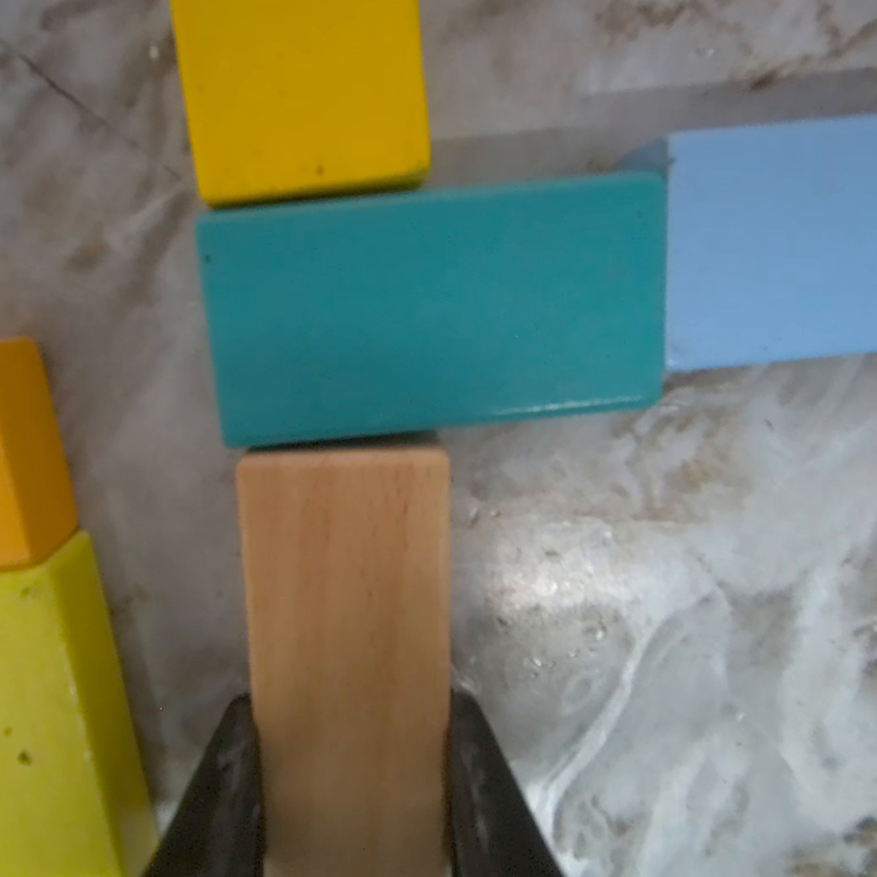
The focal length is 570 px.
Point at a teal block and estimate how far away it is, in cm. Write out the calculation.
Location: (401, 313)
Endpoints: (210, 330), (664, 288)
Apparent span = sqrt((664 - 210)^2 + (330 - 288)^2) = 456 px
Physical span: about 5.9 cm
Distance = focal length * physical span / apparent span = 570 * 5.9 / 456 = 7.4 cm
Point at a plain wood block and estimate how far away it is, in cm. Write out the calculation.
Location: (345, 513)
Endpoints: (250, 671), (449, 667)
Apparent span = sqrt((449 - 250)^2 + (671 - 667)^2) = 199 px
Physical span: about 2.9 cm
Distance = focal length * physical span / apparent span = 570 * 2.9 / 199 = 8.3 cm
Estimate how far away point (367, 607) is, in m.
0.081
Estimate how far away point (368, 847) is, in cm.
8.7
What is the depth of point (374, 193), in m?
0.076
